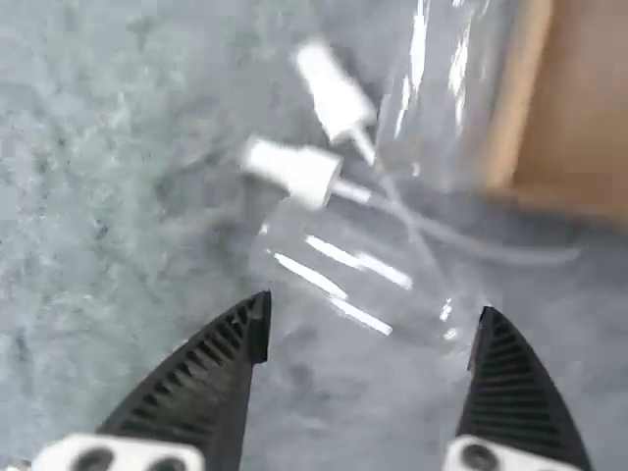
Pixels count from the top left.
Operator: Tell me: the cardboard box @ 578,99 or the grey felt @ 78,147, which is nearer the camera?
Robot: The cardboard box is the nearer one.
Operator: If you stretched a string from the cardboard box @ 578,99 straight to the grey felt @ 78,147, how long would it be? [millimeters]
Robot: I'd say 241mm.
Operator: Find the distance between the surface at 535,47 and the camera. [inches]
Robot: 7in from the camera.
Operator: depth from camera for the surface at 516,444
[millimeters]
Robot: About 80mm.
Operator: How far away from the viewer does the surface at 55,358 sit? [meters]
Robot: Around 0.23m.
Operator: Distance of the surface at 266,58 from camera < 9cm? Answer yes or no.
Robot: No
